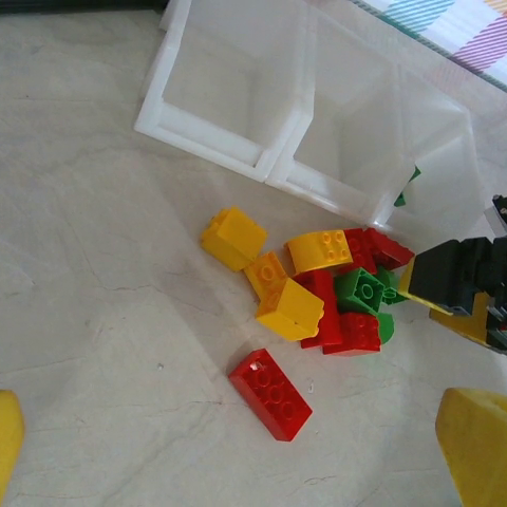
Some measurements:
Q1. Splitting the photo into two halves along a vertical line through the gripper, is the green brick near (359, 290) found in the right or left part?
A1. right

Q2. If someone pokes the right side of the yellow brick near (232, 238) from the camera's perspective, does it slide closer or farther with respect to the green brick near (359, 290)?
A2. farther

